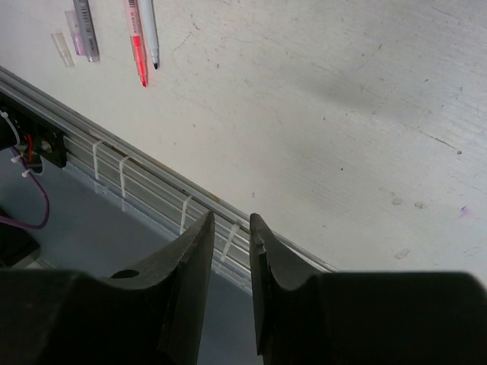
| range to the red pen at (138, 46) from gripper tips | 20.0 cm |
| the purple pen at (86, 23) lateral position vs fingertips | 14.2 cm to the left |
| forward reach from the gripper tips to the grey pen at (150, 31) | 17.8 cm |
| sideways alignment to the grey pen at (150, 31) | 7.4 cm to the left |
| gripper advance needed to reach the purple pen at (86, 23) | 21.0 cm |
